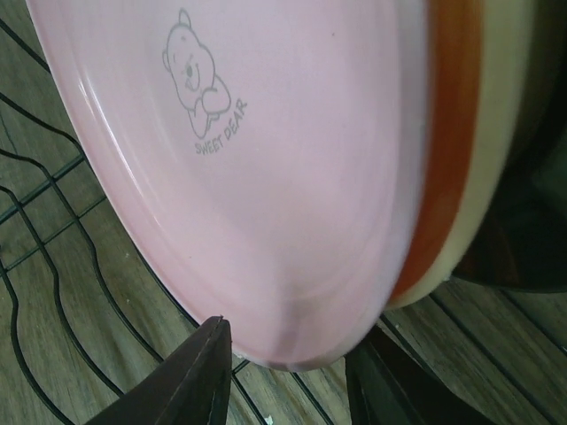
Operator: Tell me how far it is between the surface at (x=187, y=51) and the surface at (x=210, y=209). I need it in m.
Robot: approx. 0.06 metres
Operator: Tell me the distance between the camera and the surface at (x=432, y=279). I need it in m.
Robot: approx. 0.07 metres
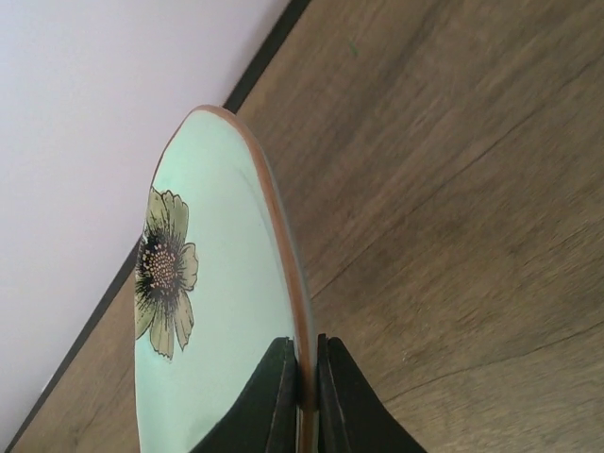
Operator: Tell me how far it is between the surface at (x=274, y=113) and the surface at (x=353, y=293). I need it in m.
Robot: approx. 0.15 metres
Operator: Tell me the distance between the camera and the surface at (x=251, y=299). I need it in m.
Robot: approx. 0.15 metres
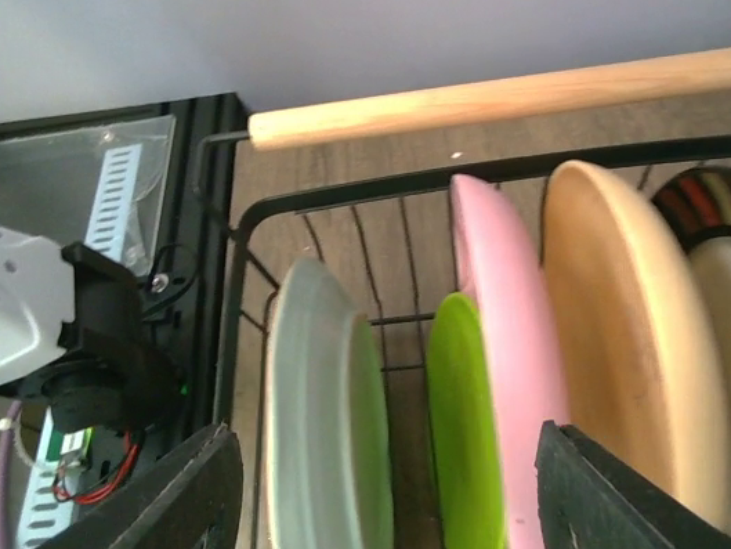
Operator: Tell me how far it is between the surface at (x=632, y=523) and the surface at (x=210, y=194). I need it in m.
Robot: approx. 0.47 metres
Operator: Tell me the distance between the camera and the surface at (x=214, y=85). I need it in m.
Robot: approx. 0.55 metres
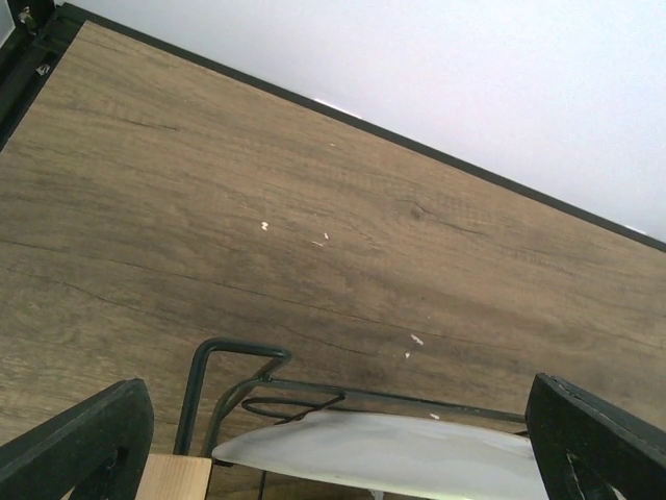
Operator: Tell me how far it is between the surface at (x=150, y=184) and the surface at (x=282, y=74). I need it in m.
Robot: approx. 0.21 metres
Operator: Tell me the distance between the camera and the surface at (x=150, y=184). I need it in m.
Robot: approx. 0.35 metres
